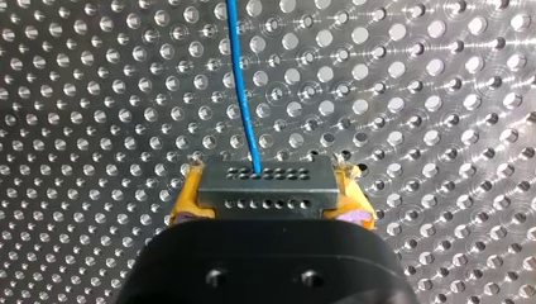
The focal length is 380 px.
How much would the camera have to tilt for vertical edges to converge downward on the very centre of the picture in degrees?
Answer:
about 22 degrees
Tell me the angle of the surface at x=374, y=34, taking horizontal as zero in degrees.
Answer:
about 0 degrees
